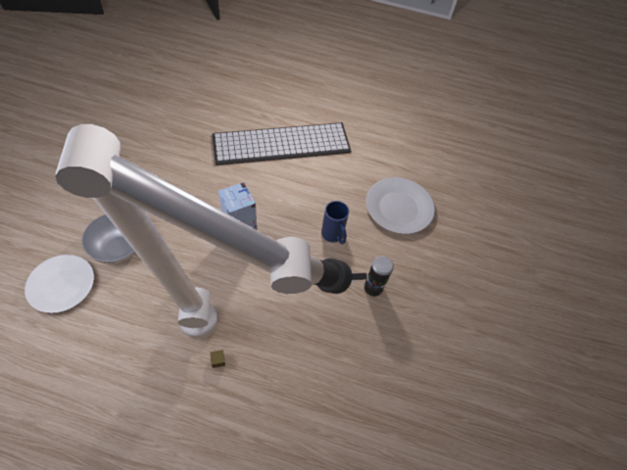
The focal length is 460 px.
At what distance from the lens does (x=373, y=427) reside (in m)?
1.045

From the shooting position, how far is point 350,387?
1.089 metres

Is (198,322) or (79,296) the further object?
(79,296)

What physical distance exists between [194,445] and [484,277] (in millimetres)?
859

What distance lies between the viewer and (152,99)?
1549mm

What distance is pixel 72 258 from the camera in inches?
46.85

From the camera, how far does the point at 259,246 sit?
0.725 m

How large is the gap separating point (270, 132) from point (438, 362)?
86.4 centimetres

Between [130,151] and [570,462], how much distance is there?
1.441m

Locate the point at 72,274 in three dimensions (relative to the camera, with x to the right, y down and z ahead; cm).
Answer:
(-62.5, 10.3, 118.3)

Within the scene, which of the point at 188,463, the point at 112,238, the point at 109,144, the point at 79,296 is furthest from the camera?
the point at 112,238

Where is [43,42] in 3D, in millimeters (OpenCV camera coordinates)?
(-979, -698, 1660)

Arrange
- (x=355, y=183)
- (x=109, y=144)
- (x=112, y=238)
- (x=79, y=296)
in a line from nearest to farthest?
(x=109, y=144) < (x=79, y=296) < (x=112, y=238) < (x=355, y=183)

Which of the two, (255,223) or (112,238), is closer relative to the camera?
(255,223)

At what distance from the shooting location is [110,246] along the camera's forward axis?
4.054ft

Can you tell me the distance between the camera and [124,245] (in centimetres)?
124.1

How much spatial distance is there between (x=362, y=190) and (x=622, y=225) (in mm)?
811

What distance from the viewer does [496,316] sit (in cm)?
121.7

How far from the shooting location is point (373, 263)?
3.678 feet

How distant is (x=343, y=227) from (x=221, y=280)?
0.351m

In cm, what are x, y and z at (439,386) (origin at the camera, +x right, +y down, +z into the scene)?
(30.5, 36.6, 110.7)

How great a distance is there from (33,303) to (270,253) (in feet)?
2.423
